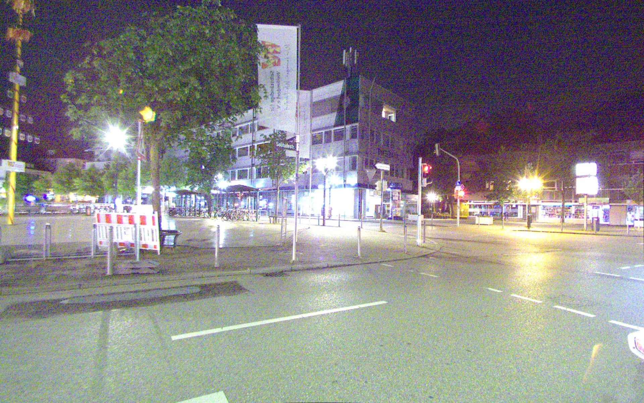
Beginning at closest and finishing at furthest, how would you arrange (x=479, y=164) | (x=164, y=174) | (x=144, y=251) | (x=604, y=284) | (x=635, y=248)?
(x=604, y=284) → (x=144, y=251) → (x=635, y=248) → (x=164, y=174) → (x=479, y=164)

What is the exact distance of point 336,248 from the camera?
10.7 m

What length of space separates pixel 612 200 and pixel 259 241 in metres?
49.6

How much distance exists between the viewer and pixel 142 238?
8.80 metres

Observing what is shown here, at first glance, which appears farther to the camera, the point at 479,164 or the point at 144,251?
the point at 479,164

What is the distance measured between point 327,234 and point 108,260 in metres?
9.18

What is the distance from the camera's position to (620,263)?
902 centimetres

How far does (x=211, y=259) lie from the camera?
25.5ft

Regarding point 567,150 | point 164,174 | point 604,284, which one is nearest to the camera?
point 604,284

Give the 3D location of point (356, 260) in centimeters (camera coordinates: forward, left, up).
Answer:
(897, -88, -147)

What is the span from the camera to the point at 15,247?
9116 millimetres

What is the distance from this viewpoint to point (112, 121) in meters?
8.17

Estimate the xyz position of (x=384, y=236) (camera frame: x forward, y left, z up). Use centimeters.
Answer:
(1524, -277, -145)

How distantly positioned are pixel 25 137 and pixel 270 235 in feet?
55.5

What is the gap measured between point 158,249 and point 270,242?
3.61 metres

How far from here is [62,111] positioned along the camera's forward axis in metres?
7.33

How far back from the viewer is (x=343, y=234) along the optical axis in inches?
603

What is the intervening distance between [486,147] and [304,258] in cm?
5549

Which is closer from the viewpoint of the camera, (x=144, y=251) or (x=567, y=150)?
(x=144, y=251)

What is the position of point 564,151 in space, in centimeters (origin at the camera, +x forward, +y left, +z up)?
(4034, -2932, 614)

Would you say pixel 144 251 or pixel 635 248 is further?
pixel 635 248

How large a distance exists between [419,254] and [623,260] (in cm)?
578

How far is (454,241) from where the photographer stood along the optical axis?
14289mm
